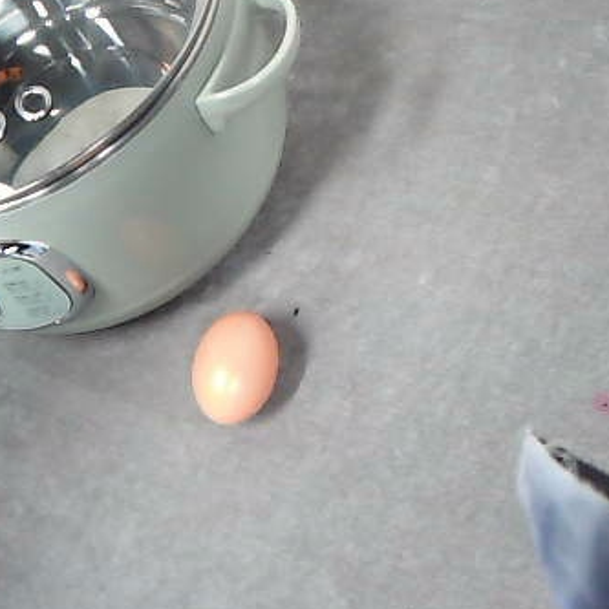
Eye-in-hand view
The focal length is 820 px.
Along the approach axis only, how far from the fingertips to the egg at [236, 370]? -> Approx. 9.5 in
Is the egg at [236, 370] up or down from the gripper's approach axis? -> Down
